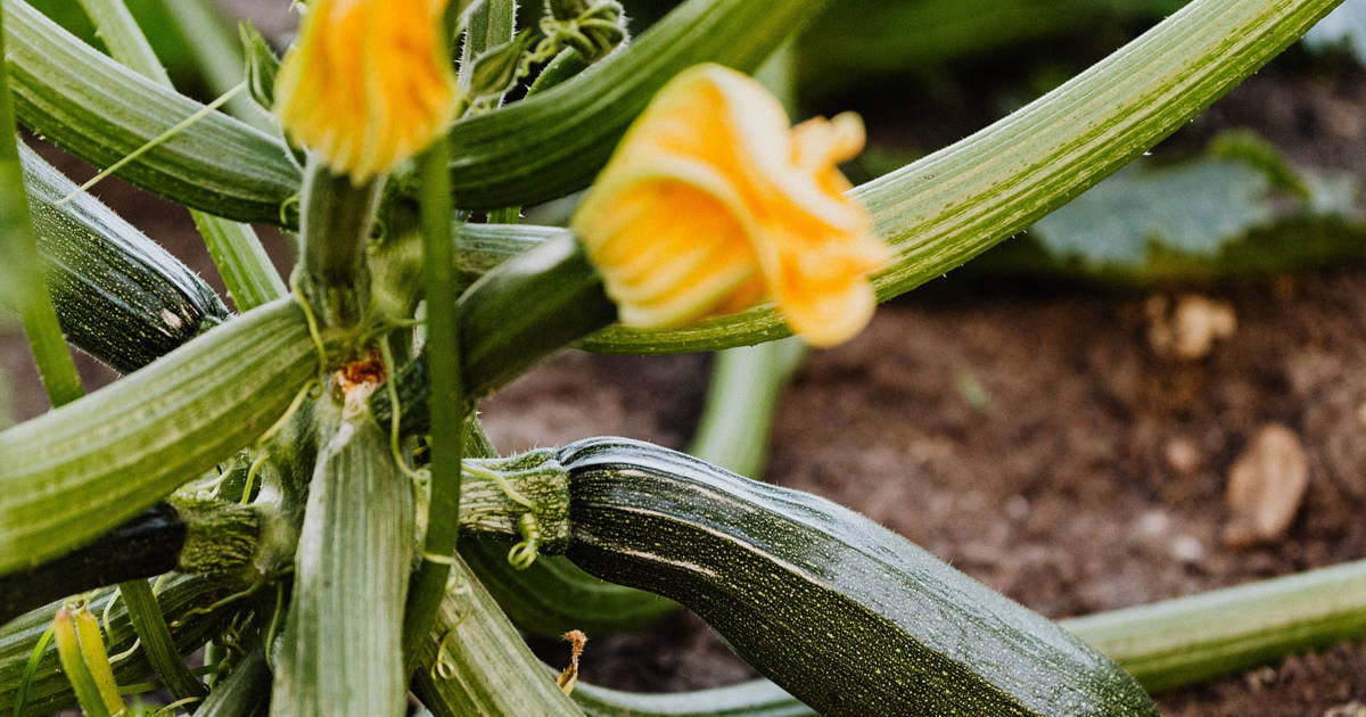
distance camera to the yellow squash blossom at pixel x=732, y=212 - 0.492 m.
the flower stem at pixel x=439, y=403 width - 0.010 m.
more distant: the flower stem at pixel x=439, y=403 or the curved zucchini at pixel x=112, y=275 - The curved zucchini.
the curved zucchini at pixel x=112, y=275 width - 0.046 m.
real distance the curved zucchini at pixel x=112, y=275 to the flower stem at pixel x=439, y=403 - 0.189 m.
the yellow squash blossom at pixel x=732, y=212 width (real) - 0.068 m.
